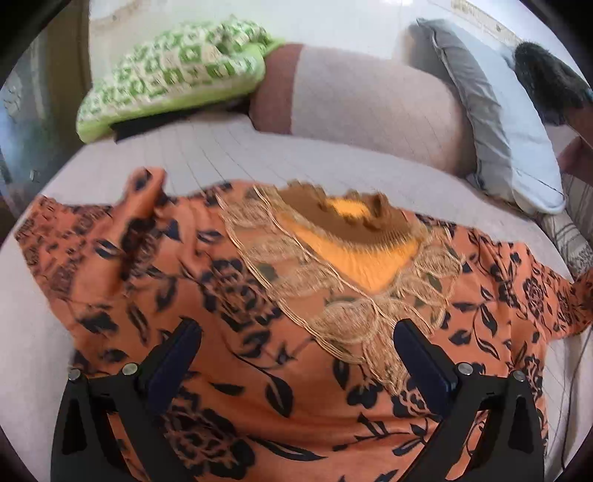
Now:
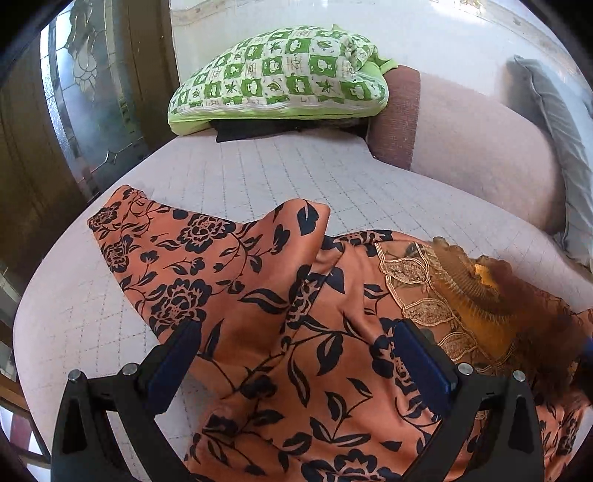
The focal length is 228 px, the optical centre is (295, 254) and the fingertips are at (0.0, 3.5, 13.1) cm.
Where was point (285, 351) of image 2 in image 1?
[127, 295]
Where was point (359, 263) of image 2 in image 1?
[194, 213]
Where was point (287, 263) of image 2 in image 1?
[121, 218]
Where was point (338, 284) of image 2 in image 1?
[175, 234]
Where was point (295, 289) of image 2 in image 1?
[129, 240]
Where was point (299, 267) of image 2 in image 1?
[130, 219]
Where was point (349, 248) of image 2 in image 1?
[184, 201]
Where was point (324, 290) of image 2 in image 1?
[165, 241]
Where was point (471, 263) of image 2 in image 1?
[329, 198]
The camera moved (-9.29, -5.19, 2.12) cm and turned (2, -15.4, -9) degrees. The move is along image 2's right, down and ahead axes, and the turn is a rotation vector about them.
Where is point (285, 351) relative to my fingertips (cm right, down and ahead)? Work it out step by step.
Match in image 1: (127, 295)
Lens distortion: too large to triangulate
Estimated depth ≈ 16.2 cm
Right of the camera ≈ -0.8 cm
Down from the camera ≈ 7.4 cm
From the fingertips = (right, down, depth) - fingertips = (-0.8, 7.4, 16.2) - (0.0, 3.5, 13.1) = (-0.8, 3.9, 3.1) cm
Between the fingers? no
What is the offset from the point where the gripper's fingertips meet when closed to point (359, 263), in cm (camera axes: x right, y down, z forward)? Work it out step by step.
Match in image 1: (194, 213)
Lens distortion: too large to triangulate
Estimated depth ≈ 20.4 cm
Right of the camera ≈ 5.9 cm
Down from the camera ≈ 0.9 cm
From the fingertips = (right, down, depth) - fingertips = (5.9, 0.9, 20.4) - (0.0, 3.5, 13.1) = (5.9, -2.6, 7.3) cm
Between the fingers? no
